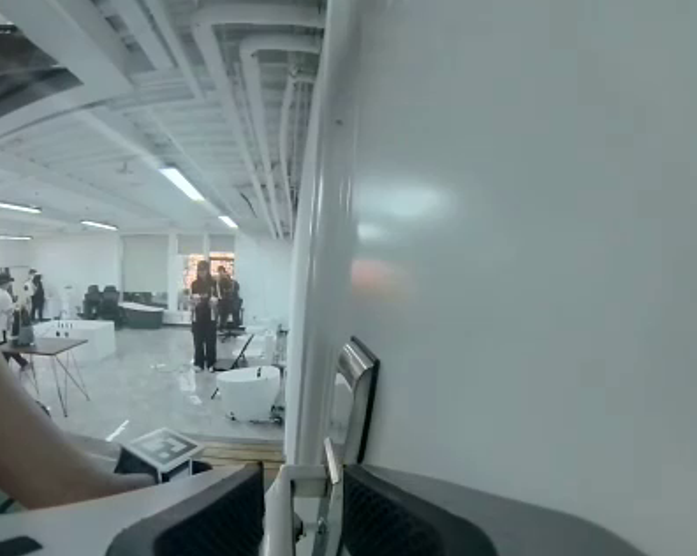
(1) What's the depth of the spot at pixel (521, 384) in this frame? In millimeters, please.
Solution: 66 mm
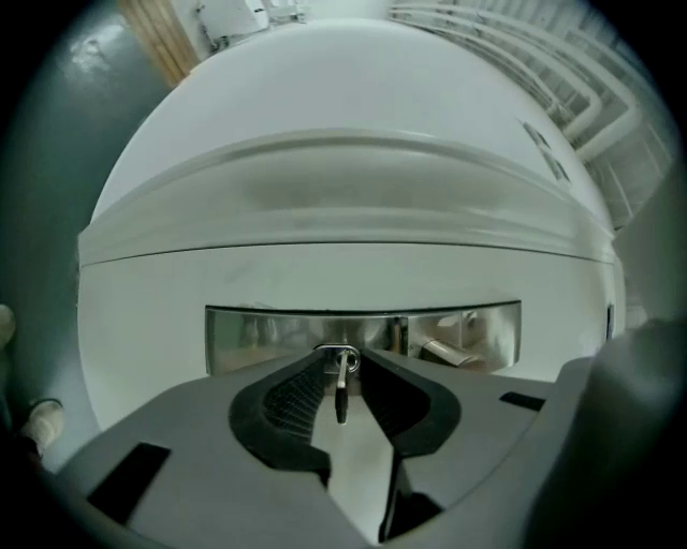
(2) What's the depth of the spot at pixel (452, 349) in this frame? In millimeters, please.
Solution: 96 mm
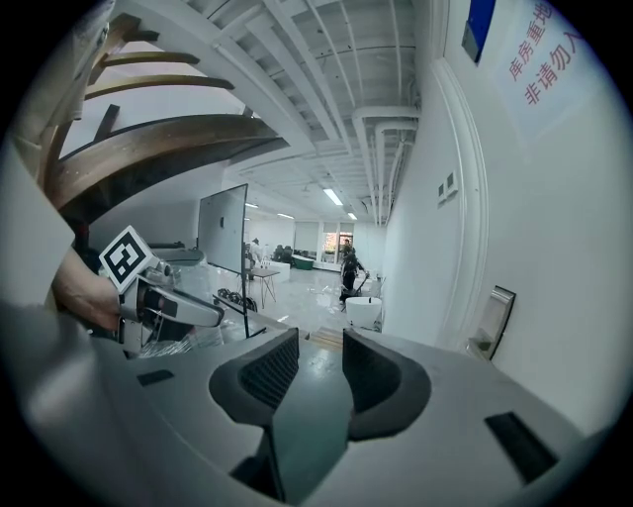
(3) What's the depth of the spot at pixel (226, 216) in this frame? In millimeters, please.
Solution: 1434 mm
